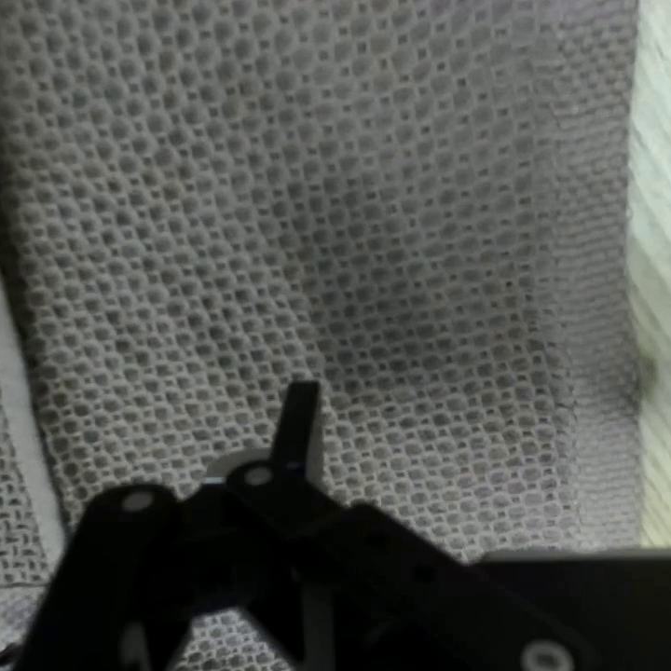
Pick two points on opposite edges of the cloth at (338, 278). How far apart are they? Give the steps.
Physical size ≈ 14.8 cm
Edges: (5, 278), (624, 278)
Apparent size = 624 - 5 = 619 px
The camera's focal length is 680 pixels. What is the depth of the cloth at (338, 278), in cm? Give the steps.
Depth = focal length × physical size / apparent size = 680 × 14.8 / 619 = 16.3 cm
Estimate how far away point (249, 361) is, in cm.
17.1
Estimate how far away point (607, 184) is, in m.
0.151
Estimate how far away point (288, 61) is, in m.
0.146
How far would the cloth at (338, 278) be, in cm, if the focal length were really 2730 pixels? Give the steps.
Depth = focal length × physical size / apparent size = 2730 × 14.8 / 619 = 65.3 cm
